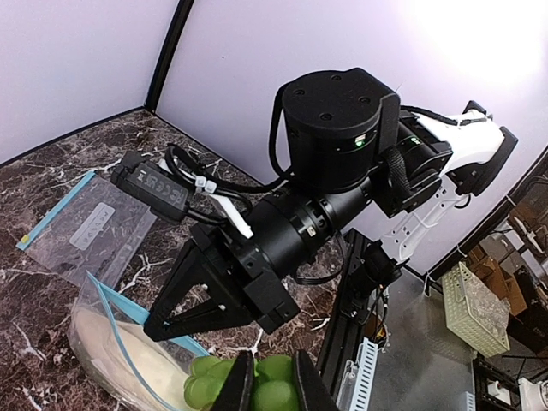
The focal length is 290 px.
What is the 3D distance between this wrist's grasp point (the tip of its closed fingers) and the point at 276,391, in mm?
28

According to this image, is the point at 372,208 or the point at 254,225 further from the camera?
the point at 372,208

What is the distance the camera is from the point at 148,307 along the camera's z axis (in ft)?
1.31

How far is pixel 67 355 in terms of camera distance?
0.945 ft

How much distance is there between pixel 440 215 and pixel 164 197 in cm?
43.4

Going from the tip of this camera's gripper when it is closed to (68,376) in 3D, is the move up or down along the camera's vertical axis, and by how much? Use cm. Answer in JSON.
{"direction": "down", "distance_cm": 16.2}

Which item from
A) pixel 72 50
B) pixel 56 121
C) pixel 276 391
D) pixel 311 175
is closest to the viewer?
pixel 276 391

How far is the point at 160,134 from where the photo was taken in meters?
0.73

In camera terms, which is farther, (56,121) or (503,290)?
(503,290)

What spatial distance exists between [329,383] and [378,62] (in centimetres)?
67.0

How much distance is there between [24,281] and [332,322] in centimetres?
54.5

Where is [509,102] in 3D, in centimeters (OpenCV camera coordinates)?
(57.2, -24.5, 49.4)

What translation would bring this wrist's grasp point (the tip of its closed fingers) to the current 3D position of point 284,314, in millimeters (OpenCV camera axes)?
(9, 15, 87)

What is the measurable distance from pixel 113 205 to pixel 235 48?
0.51 metres

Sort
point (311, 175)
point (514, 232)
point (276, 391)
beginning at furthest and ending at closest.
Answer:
point (514, 232), point (311, 175), point (276, 391)

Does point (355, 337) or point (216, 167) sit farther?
point (216, 167)

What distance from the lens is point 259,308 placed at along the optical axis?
0.17 meters

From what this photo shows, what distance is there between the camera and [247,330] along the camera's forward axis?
17.77 inches

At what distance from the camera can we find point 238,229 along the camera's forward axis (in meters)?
0.18

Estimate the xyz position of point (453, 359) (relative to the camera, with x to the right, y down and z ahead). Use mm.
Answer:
(491, 400, 591)

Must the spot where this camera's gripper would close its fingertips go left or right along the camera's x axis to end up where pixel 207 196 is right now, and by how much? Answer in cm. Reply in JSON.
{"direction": "left", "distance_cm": 3.9}

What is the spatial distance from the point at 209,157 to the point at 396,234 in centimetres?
50.1

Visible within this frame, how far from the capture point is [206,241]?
0.20 m

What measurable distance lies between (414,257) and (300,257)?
2.371ft

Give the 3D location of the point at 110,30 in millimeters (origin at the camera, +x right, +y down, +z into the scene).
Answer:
(-358, -406, 526)

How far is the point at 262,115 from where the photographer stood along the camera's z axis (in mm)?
763

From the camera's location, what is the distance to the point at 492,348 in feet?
2.01
